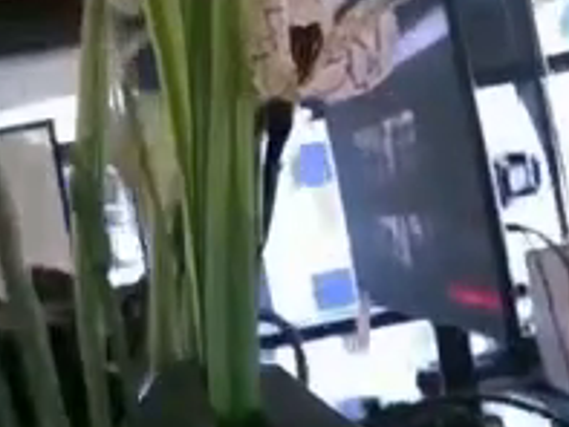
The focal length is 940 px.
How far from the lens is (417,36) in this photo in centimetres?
97.1

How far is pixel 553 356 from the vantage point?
2.435 metres

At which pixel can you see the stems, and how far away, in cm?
[209, 160], 11.1 cm

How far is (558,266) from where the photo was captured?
2371mm

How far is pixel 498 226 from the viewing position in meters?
0.883

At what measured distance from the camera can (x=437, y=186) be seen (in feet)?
3.255

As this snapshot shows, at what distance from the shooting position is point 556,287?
2379 millimetres

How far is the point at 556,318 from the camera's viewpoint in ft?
7.856
